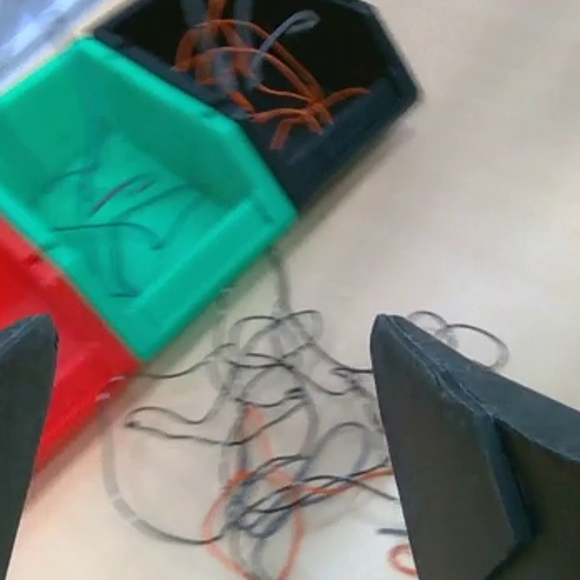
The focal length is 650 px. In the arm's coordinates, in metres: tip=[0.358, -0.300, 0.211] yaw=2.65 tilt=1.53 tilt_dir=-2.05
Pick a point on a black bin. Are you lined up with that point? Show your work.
Black bin: pixel (350, 50)
Going straight down, the gripper lands at: (300, 536)
Offset right in the picture ≈ 0.054 m
Offset up in the picture ≈ 0.278 m
Picture right, in the arm's axes = (cos(yaw), sin(yaw)) = (cos(2.65), sin(2.65)) = (-0.882, 0.472)
Picture up, in the arm's axes = (-sin(yaw), cos(yaw)) = (-0.472, -0.882)
Move = offset right × picture right + offset up × picture up = 0.054 × (-0.882, 0.472) + 0.278 × (-0.472, -0.882) = (-0.179, -0.220) m
New position = tip + move = (0.358, -0.300) + (-0.179, -0.220) = (0.179, -0.520) m
Distance to move = √((-0.179)² + (-0.220)²) = 0.284 m
Lined up (within 0.02 m)? 0.284 ≥ 0.02, so no
